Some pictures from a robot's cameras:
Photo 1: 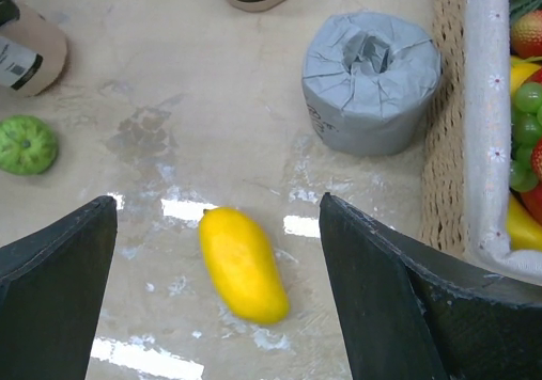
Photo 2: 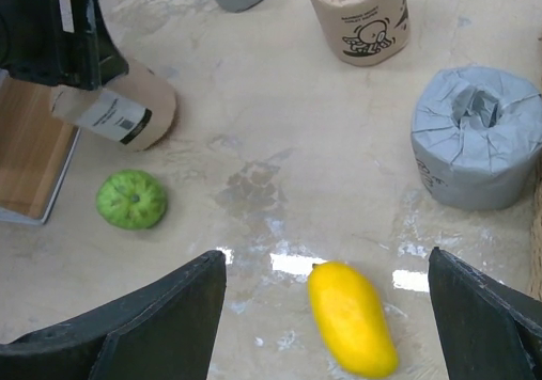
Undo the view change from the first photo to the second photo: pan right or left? Right
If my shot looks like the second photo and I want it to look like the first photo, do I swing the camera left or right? Right
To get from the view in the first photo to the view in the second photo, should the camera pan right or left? Left
